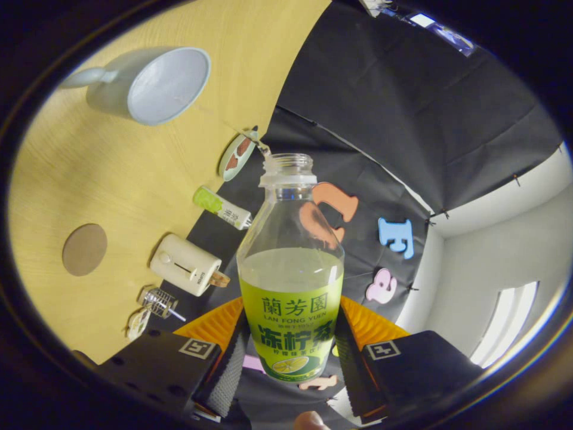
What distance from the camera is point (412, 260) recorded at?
3.392 feet

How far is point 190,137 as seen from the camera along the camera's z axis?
270mm

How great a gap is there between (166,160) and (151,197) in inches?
2.98

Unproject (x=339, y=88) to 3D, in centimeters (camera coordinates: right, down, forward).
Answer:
(23.9, -68.5, 67.9)

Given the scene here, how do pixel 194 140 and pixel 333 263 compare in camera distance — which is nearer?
pixel 333 263

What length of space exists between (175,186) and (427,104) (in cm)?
109.6

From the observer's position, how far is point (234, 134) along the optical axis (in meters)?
0.470

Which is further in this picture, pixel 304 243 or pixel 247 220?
pixel 247 220

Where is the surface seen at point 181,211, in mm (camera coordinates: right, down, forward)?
(-266, -12, 433)

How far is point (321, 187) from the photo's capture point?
89.5 centimetres

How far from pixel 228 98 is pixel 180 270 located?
0.438 m

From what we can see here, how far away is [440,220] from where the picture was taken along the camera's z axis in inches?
51.74

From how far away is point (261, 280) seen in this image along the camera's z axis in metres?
0.089

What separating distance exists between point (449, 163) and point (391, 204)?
504 millimetres

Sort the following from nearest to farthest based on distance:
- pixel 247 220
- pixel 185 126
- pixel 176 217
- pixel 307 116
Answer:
pixel 185 126
pixel 176 217
pixel 247 220
pixel 307 116

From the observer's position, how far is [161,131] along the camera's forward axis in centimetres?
18.4

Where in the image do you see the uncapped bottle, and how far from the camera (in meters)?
(290, 280), 0.085 meters

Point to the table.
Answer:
[105, 178]

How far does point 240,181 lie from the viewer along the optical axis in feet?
2.508
